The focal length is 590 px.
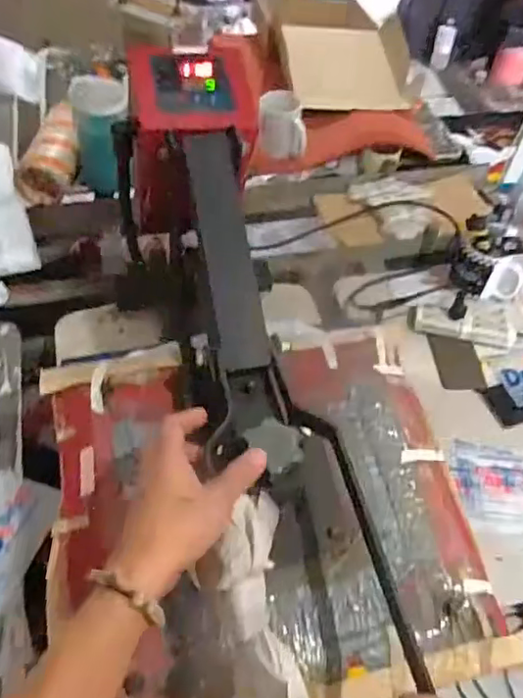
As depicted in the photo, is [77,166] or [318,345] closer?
[318,345]

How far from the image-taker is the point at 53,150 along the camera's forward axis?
103.9 centimetres

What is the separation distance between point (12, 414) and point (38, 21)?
1.471 metres

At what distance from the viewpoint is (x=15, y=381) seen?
2.705 ft

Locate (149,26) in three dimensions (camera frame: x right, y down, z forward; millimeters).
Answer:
(-229, -656, 1245)

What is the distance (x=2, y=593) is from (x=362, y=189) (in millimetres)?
887

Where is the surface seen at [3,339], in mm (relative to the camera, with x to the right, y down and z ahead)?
(-378, -13, 870)

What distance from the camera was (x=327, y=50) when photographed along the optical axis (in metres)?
1.278

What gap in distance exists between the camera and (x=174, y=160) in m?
0.633

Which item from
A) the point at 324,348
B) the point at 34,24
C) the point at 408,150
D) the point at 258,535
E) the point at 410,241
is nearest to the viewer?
the point at 258,535

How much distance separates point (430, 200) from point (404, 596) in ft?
2.520

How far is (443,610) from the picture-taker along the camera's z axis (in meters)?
0.511

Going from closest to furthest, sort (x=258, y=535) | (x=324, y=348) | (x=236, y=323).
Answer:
(x=258, y=535), (x=236, y=323), (x=324, y=348)

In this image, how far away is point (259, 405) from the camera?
0.559 meters

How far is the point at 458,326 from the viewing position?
911 mm

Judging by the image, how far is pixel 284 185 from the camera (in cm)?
113.1

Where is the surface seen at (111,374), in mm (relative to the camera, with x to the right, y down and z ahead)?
(-161, 28, 633)

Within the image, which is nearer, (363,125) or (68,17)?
(363,125)

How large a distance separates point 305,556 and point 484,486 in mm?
345

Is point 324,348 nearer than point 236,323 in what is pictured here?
No

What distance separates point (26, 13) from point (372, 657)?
191.1cm

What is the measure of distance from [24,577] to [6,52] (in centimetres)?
112.5

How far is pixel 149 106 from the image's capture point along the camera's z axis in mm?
648
